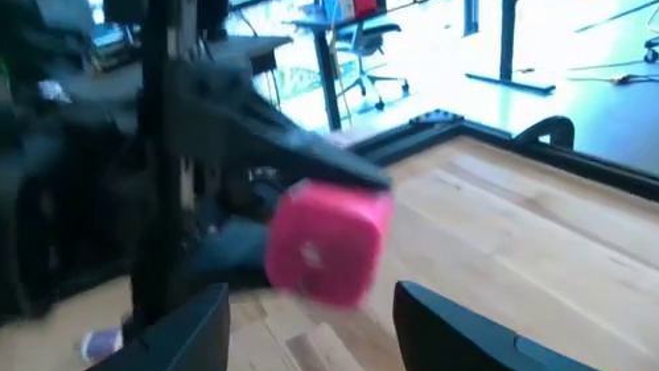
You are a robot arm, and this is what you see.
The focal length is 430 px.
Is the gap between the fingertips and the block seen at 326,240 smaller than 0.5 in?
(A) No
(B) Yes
(A) No

